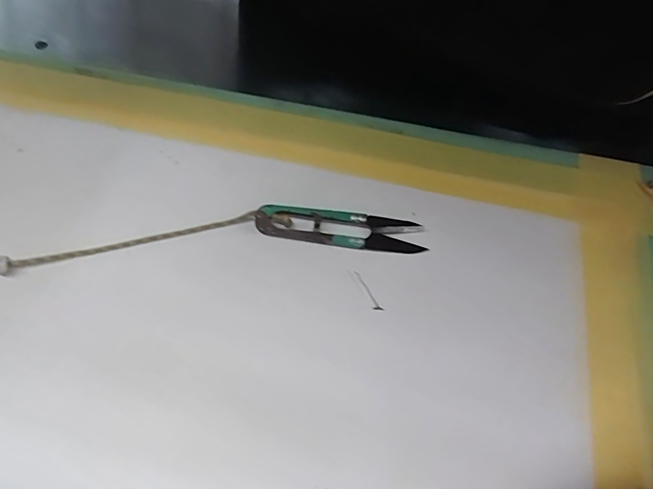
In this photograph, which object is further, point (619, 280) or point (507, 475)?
point (619, 280)

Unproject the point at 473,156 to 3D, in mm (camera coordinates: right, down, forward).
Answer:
(101, -60, 303)

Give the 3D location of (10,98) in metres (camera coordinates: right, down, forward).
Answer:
(-0.236, -0.109, 0.332)

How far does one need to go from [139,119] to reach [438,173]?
0.216 meters

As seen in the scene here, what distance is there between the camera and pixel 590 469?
0.225 metres

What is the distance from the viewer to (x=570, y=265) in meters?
0.274

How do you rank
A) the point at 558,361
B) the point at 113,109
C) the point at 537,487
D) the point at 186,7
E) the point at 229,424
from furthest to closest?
the point at 186,7 > the point at 113,109 > the point at 229,424 > the point at 558,361 > the point at 537,487

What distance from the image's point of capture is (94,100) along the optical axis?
0.328m

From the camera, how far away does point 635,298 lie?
0.259 metres

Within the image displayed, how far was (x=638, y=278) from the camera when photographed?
0.264 metres

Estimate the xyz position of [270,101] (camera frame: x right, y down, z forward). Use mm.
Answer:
(-41, -104, 322)

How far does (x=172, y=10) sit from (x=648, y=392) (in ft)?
1.446

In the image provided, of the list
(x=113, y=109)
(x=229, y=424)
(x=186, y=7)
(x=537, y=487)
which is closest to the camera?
(x=537, y=487)

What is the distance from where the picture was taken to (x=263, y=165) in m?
0.306

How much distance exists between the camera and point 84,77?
0.332m

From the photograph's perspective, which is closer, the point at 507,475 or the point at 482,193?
the point at 507,475

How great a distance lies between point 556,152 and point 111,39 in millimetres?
358

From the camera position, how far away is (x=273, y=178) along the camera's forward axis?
0.305 m

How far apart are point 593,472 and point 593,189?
16.8 centimetres

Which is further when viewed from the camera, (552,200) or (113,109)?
(113,109)

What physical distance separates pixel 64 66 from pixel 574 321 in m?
0.398

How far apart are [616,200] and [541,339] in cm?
10.6

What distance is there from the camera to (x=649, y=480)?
217mm
